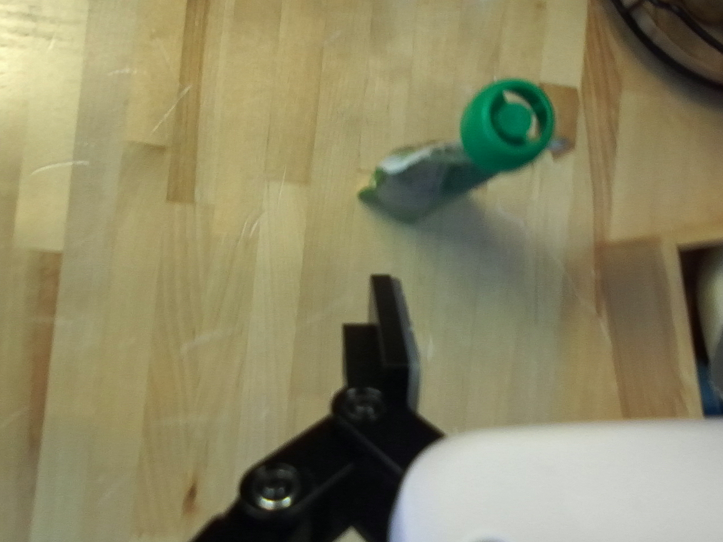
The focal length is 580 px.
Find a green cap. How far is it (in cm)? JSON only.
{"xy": [500, 146], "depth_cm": 20.7}
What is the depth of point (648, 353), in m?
0.342
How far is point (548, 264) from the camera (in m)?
0.375
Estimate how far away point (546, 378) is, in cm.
37.4
